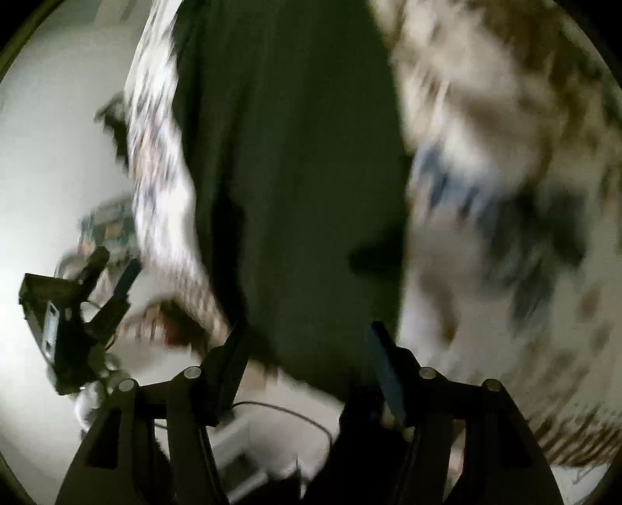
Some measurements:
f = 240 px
hey which is further back, the surface at column 347, row 282 or the surface at column 420, row 376
Answer: the surface at column 347, row 282
How far does the surface at column 347, row 282 sit from the surface at column 165, row 326?
Answer: 201.5cm
How far from the camera would you say the surface at column 165, row 326 is?
Answer: 167.0cm
the depth at the surface at column 397, row 99?
Answer: 8.7cm
What's the depth of the surface at column 457, row 352 in this frame?
Answer: 10.5cm
What depth does the camera see the surface at column 437, row 329 at?
Answer: 11.1cm
How far does the surface at column 385, row 313 lie from the point of view of this shot?
Answer: 13.6cm
